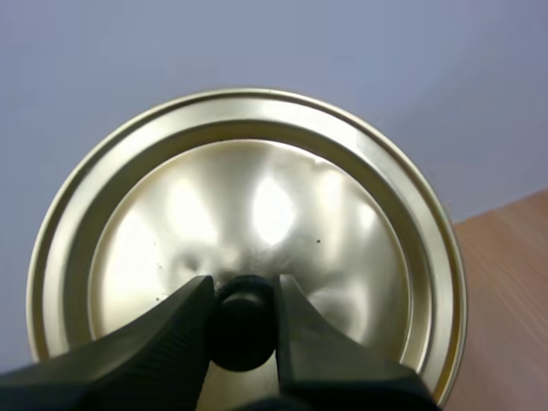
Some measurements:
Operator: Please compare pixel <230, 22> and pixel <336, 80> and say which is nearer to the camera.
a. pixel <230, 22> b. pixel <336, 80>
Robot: a. pixel <230, 22>
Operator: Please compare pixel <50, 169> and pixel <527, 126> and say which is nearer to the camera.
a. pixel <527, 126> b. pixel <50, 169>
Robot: b. pixel <50, 169>
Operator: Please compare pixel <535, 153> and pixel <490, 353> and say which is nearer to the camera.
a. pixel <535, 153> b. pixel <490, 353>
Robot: b. pixel <490, 353>
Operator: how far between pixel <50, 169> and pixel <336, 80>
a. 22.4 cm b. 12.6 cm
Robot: a. 22.4 cm
